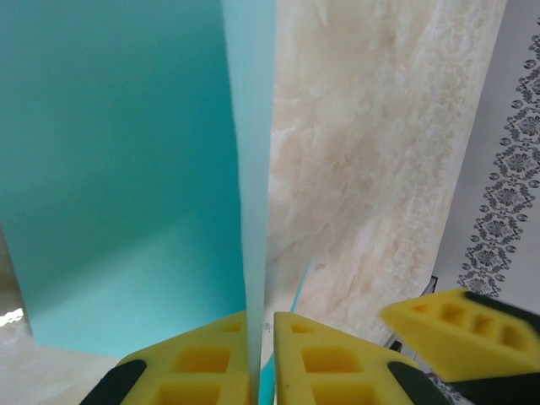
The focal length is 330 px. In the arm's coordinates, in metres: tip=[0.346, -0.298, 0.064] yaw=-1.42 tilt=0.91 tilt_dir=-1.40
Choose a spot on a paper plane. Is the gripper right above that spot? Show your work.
Paper plane: at (126, 169)
Spot straight below the gripper: (168, 267)
Error right in the image ≈ -0.008 m
Error up in the image ≈ 0.040 m
Image right, in the arm's axes = (cos(yaw), sin(yaw)) = (cos(-1.42), sin(-1.42)) = (0.150, -0.989)
Image up, in the arm's axes = (-sin(yaw), cos(yaw)) = (0.989, 0.150)
Move = error right * image right + error up * image up = -0.008 * (0.150, -0.989) + 0.040 * (0.989, 0.150) = (0.038, 0.014) m
Target = tip + move = (0.346, -0.298) + (0.038, 0.014) = (0.384, -0.284) m
Length of the move = sqrt(0.038^2 + 0.014^2) = 0.040 m
Lined up (within 0.02 m)? 0.040 >= 0.02, so no
